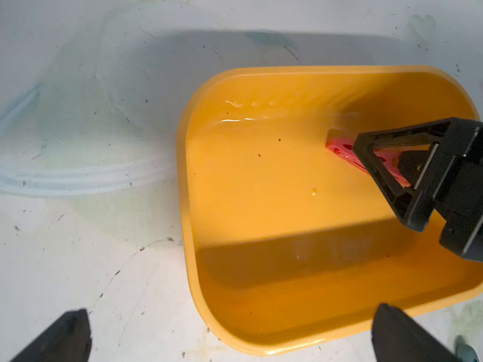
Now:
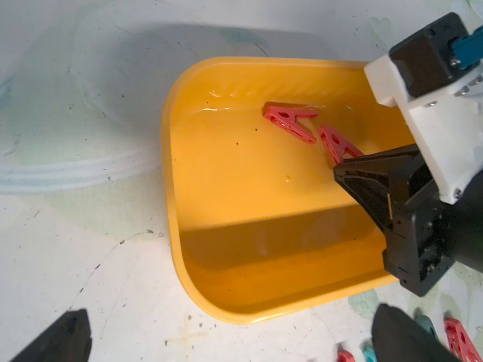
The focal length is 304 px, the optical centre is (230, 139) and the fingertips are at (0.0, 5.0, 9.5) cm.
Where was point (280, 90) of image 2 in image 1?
[306, 98]
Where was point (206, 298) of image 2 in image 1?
[221, 324]
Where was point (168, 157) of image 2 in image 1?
[185, 170]
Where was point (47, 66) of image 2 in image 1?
[74, 71]
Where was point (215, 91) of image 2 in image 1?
[236, 101]
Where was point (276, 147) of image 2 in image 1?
[301, 159]
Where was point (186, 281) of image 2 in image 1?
[200, 302]
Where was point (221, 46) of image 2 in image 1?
[248, 49]
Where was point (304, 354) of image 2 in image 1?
out of view
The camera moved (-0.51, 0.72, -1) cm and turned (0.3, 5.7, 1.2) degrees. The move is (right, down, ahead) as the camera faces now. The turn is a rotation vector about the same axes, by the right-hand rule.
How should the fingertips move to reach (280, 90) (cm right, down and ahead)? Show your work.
Same point in image 1: (306, 98)
Lens distortion: small
With the camera's turn undone = (306, 98) rotated by (-0.3, -5.7, -1.2) degrees = (274, 99)
Parallax in y = 99 - 90 = 9 px, too small to triangulate
Depth by eye ≈ 27.0 cm
Right of the camera ≈ 4.4 cm
Down from the camera ≈ -4.1 cm
From the fingertips = (right, down, depth) - fingertips = (4.4, -4.1, 27.0) - (0.0, 5.0, 9.5) = (4.4, -9.1, 17.5) cm
Is that point where the fingertips would close? no
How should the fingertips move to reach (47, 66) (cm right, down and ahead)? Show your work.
Same point in image 1: (74, 71)
Lens distortion: small
With the camera's turn undone = (74, 71) rotated by (-0.3, -5.7, -1.2) degrees = (32, 72)
Parallax in x = 32 - 47 = -15 px
Pixels from centre = 32 - 230 = -198 px
Depth = (focal length × move right - pixels from centre × move ahead) / parallax = (304 × (-0.51) - (-198) × (-1)) / (-15) = (-155.04 - 198) / (-15) = -353.04 / (-15) = 23.5 cm
Right of the camera ≈ -14.1 cm
Down from the camera ≈ -5.3 cm
From the fingertips = (right, down, depth) - fingertips = (-14.1, -5.3, 23.5) - (0.0, 5.0, 9.5) = (-14.1, -10.3, 14.0) cm
Is that point where the fingertips would close? no
